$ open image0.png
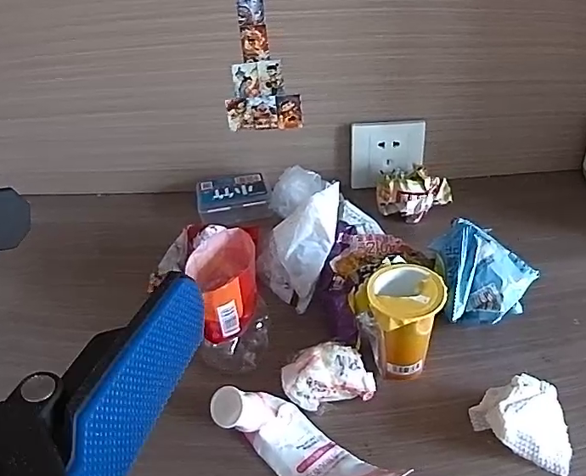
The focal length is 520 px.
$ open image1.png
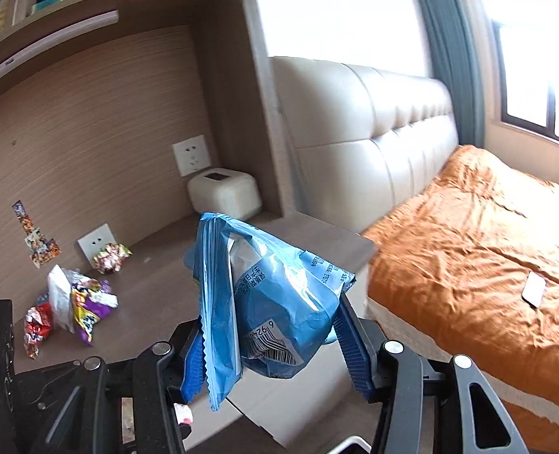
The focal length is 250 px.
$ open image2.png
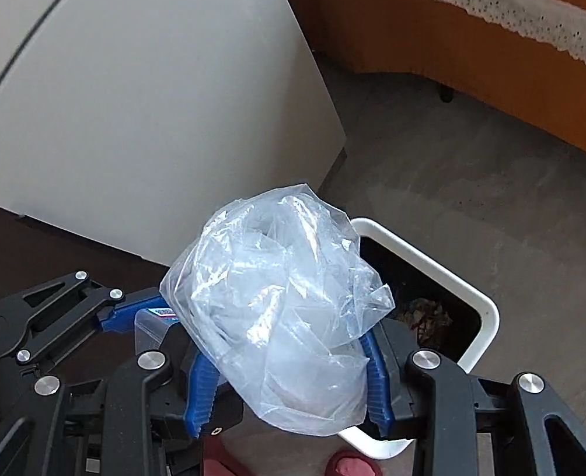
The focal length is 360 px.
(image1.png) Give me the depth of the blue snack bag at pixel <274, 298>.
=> Depth: 90 mm.
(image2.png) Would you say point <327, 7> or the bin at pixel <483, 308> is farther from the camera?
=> The farther one is point <327, 7>.
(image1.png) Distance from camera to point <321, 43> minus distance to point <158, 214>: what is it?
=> 137 mm, approximately.
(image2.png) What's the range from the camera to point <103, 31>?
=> The camera is 201 mm from point <103, 31>.
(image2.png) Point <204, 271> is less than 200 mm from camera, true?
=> yes
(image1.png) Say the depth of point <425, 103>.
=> It's 1025 mm away.
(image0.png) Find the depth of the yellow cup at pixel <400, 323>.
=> Roughly 341 mm.
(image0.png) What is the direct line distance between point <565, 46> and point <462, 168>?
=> Approximately 194 mm.
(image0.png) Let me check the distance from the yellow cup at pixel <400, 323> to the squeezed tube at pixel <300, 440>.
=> Just about 117 mm.
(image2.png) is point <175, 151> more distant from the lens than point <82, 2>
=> yes
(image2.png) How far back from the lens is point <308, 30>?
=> 600 mm.
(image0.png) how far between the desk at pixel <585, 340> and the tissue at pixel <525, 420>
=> Somewhere around 129 mm.
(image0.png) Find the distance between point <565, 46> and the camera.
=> Looks like 505 mm.
